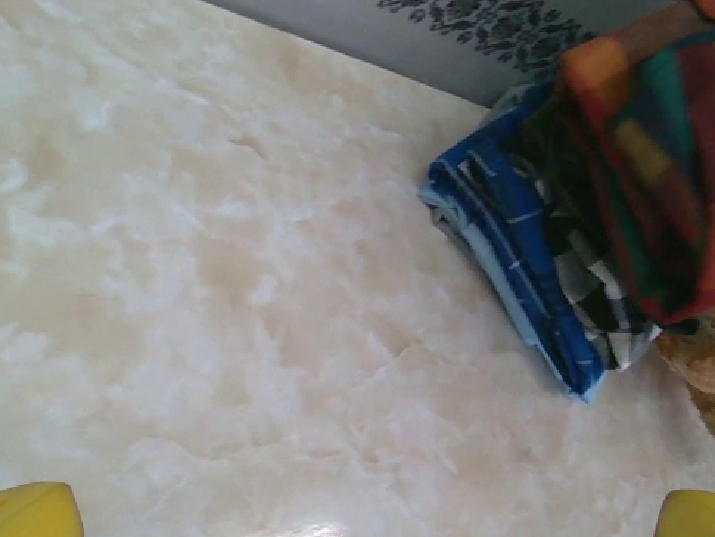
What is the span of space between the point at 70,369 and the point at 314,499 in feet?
0.488

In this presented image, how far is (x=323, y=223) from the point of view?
410 millimetres

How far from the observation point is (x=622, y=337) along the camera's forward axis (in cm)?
44.1

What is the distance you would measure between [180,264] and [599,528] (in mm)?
392

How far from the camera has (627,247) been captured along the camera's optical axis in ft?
1.205

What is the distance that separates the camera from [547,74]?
619 millimetres

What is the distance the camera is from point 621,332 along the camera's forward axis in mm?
441

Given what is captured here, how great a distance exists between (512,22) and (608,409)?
14.48 inches

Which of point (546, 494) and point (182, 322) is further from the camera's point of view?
point (546, 494)

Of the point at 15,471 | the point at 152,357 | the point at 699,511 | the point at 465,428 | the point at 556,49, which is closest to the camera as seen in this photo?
the point at 699,511

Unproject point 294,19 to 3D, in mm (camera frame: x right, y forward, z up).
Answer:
(-51, 475, 198)

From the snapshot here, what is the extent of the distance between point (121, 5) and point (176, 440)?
27.5cm

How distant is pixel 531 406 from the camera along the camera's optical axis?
1.536 ft

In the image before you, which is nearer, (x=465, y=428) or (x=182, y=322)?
(x=182, y=322)

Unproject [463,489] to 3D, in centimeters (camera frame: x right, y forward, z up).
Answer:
(7.3, 39.2, -15.3)

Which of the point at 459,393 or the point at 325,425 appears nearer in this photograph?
the point at 325,425

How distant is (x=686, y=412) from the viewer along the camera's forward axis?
62.1 centimetres

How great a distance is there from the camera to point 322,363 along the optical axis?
364 millimetres

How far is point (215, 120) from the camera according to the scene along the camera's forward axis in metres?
0.388

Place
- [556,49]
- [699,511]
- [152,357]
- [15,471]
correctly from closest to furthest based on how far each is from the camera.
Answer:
[699,511]
[15,471]
[152,357]
[556,49]

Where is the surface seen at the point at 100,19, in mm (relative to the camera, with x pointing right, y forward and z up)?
(-158, 365, 152)

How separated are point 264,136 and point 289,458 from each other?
0.217 metres

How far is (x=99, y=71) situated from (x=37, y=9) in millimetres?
46
